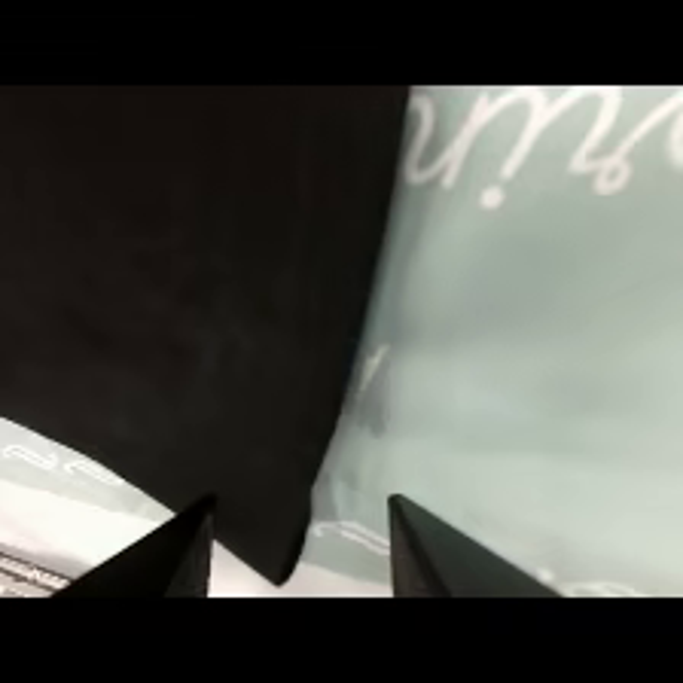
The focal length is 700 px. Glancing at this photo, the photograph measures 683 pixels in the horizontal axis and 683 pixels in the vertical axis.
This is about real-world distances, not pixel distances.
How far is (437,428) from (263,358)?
0.049 metres

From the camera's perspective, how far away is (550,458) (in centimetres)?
16.4

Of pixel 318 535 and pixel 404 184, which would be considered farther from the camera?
pixel 318 535

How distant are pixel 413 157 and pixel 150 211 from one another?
2.82 inches

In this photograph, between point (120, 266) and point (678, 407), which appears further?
point (120, 266)

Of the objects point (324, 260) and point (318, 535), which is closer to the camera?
point (324, 260)

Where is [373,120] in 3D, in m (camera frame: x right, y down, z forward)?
(0.015, -0.049, 0.132)

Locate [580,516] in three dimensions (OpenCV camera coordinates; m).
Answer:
(0.069, 0.033, 0.170)

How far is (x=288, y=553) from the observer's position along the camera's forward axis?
24.7cm

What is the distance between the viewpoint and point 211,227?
0.168 meters

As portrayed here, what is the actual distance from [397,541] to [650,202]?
101 mm

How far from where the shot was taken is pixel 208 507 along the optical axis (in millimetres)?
182

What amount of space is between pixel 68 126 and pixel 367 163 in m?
0.079

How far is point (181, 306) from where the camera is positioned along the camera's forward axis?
192 millimetres

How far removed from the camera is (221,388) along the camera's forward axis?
20.5 centimetres

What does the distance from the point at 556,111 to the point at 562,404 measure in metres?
0.063

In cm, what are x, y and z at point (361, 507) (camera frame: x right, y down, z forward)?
(1.9, 3.8, 20.8)

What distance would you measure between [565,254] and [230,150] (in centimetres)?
7.3

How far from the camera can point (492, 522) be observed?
0.610 ft

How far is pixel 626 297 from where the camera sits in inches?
5.20

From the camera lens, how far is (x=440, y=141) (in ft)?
0.428
